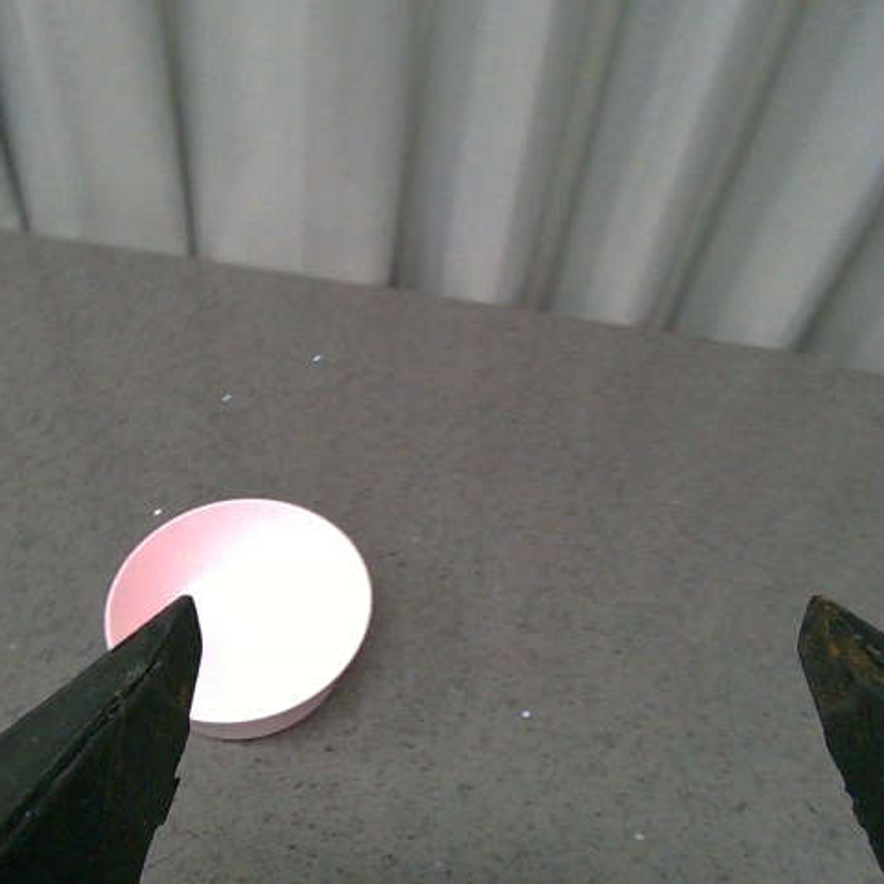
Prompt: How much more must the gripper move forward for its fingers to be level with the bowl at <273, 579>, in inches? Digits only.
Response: 9

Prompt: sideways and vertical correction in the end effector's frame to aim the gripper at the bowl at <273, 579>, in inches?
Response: 4 to the left, 8 down

